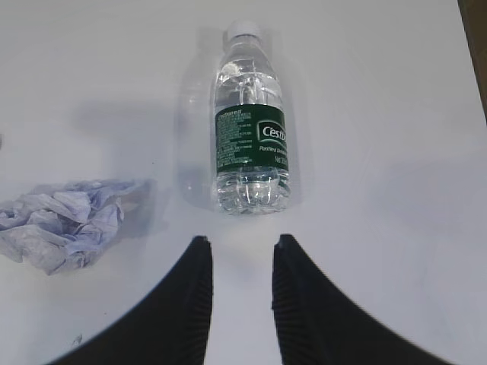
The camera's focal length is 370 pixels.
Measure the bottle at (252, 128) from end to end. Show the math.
Actual span: about 17.4 cm
Edge pixels: (252, 22), (252, 213)
Span in pixels = 213 - 22 = 191 px
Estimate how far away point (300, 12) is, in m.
0.40
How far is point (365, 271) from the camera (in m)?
0.33
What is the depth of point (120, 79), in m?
0.36
